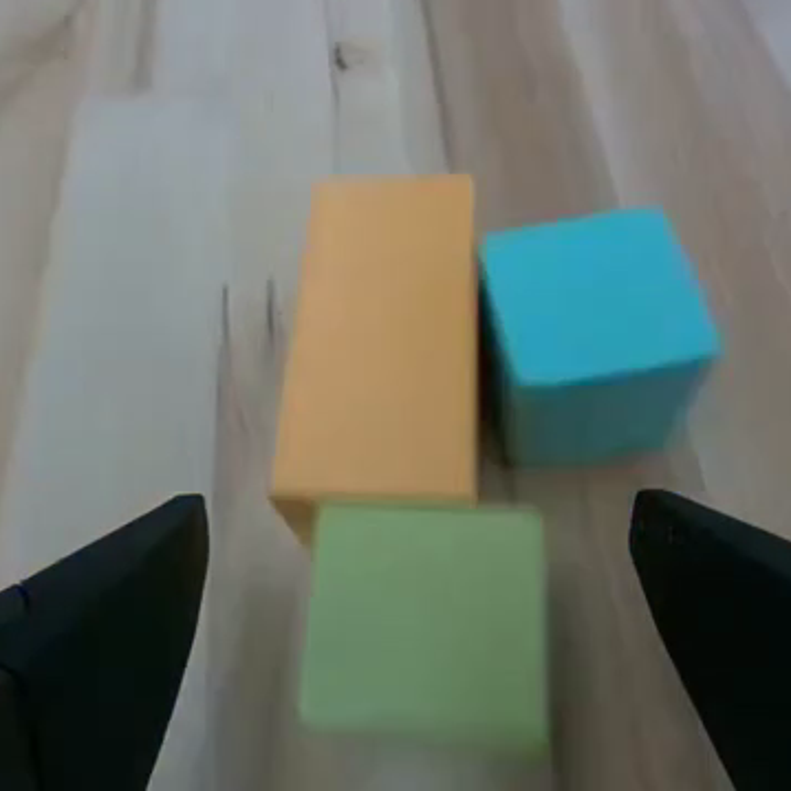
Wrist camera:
Query: Scanning the photo bottom row first and moving up, which gets encountered later, the orange block near (377,417) or the green block near (426,622)?
Result: the orange block
Query: If you cut out the green block near (426,622) and the light blue bar block near (598,309) and pasted them in a row keeping their left-to-right order, which would be leftmost, the light blue bar block near (598,309) or the green block near (426,622)?
Result: the green block
Query: To stop the orange block near (377,417) from being pushed sideways into the light blue bar block near (598,309), which side of the orange block near (377,417) should a stopper go on, right or left, as the camera sees it?
Result: right
Query: If your eyes travel up the frame, which of the green block near (426,622) or the orange block near (377,417) is the final one they meet?
Result: the orange block
